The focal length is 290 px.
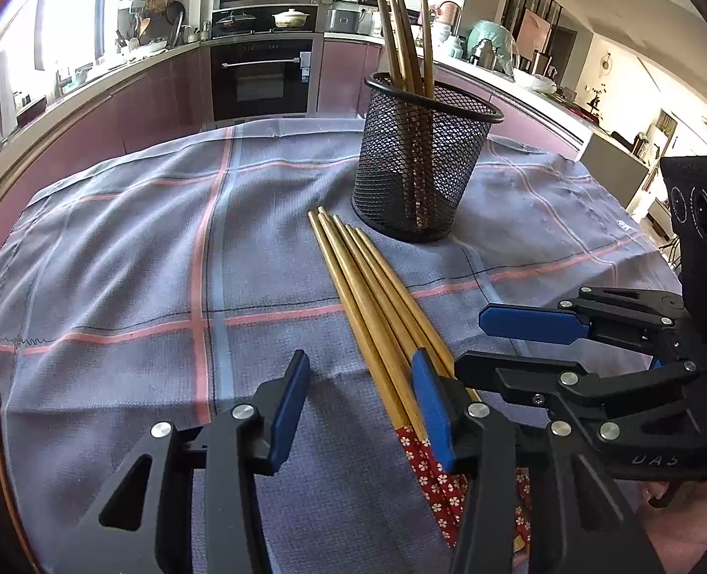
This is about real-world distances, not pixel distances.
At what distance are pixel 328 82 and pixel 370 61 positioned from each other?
1.219 feet

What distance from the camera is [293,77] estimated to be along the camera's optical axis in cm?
173.4

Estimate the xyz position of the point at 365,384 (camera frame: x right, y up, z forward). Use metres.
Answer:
(0.005, -0.044, 0.124)

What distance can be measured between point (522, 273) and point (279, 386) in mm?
178

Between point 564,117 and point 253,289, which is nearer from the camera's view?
point 253,289

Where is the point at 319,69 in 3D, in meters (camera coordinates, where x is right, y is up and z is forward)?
(-0.270, 1.652, 1.719)

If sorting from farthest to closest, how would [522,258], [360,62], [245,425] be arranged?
[360,62] > [522,258] > [245,425]

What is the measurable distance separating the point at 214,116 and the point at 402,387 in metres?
2.443

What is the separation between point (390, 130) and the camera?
14.2cm

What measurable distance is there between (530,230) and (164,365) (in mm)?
287

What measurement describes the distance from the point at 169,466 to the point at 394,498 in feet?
0.279

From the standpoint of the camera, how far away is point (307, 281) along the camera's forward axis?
155 millimetres

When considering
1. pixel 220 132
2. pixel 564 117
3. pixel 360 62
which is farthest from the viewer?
pixel 360 62

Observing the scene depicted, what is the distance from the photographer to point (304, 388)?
11.0 cm

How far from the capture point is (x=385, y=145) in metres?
0.151

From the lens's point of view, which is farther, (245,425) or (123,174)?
(123,174)

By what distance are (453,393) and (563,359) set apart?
113 millimetres

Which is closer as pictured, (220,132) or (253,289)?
(253,289)

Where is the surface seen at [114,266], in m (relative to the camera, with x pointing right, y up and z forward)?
(-0.153, 0.012, 0.136)

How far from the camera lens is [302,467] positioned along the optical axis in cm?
9.7

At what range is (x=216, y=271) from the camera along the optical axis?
14.8 centimetres

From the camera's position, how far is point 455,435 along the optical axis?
0.070 meters

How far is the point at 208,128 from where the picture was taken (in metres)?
1.832
